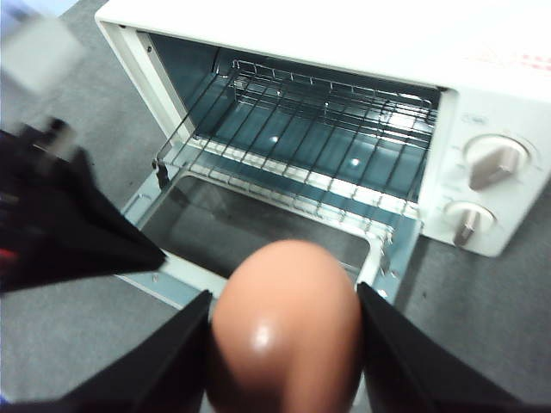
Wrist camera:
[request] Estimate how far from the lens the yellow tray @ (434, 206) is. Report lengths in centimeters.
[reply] I'd need a view that shows the yellow tray, and this one doesn't.
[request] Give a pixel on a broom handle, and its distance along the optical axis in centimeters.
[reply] I can't see the broom handle here.
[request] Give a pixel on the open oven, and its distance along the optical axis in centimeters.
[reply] (344, 35), 25.5 centimetres
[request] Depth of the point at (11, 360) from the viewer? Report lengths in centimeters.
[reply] Approximately 38.1 centimetres.
